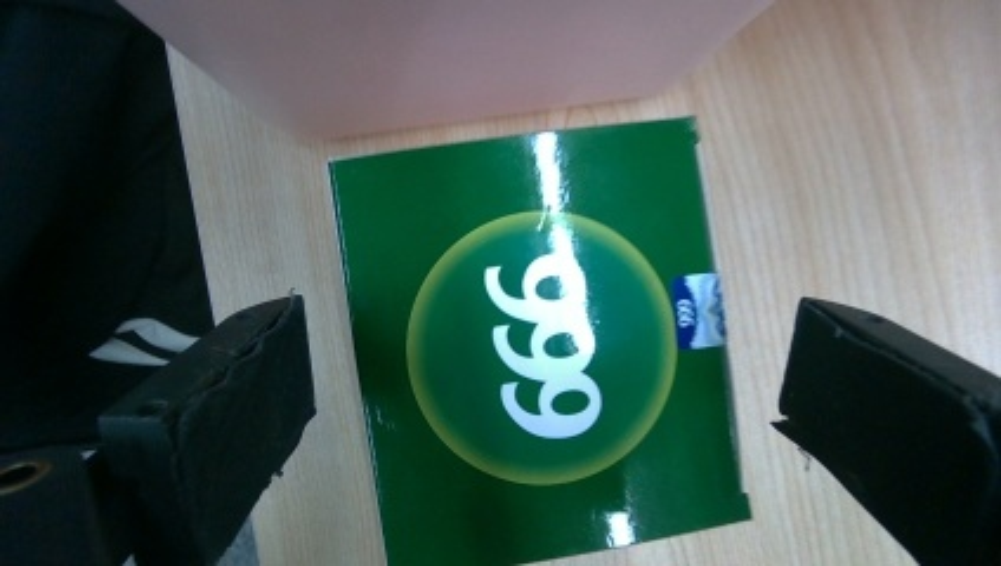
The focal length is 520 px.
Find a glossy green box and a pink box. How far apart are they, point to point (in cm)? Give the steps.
Glossy green box: at (532, 284), depth ≈ 10.3 cm
Pink box: at (345, 67), depth ≈ 11.9 cm
Offset across the image ≈ 6.6 cm
Depth offset = 11.9 - 10.3 = 1.6 cm
Straight-line distance = √(offset across the image² + depth offset²) = √(6.6² + 1.6²) = 6.8 cm
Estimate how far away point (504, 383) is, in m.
0.10
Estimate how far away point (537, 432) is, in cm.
10.2
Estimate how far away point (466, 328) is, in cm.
10.2
